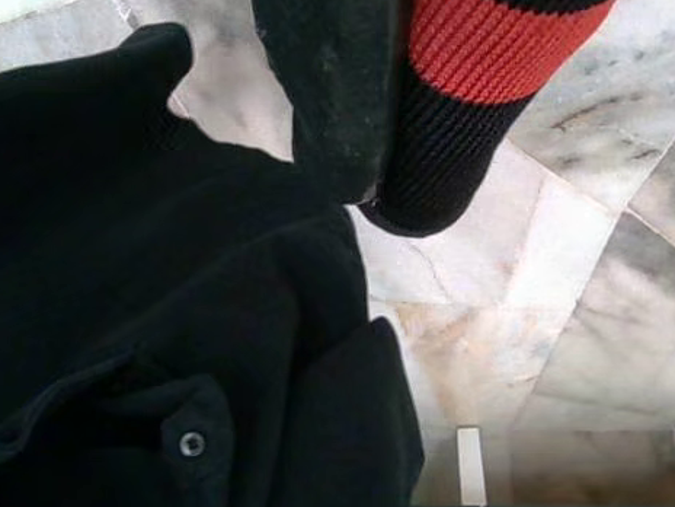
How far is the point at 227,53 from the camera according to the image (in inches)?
27.75

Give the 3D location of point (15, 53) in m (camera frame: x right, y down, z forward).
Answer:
(-0.402, -0.250, 0.739)

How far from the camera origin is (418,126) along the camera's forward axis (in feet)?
0.228

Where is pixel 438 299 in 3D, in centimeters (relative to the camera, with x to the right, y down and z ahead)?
(15.2, 6.9, 87.4)

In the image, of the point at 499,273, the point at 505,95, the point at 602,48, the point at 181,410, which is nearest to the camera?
the point at 505,95

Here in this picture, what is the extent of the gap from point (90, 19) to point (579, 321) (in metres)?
0.783

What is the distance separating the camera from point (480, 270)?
83.4 centimetres

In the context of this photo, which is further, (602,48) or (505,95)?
(602,48)

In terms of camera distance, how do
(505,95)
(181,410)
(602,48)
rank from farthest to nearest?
(602,48) → (181,410) → (505,95)

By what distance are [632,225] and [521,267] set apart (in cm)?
15.9

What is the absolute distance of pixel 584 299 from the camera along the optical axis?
0.841 metres

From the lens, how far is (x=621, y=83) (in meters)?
0.662

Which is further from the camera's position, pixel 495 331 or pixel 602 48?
pixel 495 331

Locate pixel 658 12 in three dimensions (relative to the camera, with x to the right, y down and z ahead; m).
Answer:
(0.357, -0.268, 0.613)

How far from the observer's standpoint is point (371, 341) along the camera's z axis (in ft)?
0.857

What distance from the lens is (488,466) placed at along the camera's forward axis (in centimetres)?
105.8

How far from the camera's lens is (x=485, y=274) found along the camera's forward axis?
838 millimetres

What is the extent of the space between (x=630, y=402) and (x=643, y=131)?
0.481m

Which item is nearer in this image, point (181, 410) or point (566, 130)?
point (181, 410)

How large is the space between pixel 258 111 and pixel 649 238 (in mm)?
554

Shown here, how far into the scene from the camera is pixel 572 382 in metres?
0.932

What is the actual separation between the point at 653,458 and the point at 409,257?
1.973 ft

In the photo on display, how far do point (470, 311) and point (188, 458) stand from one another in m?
0.745
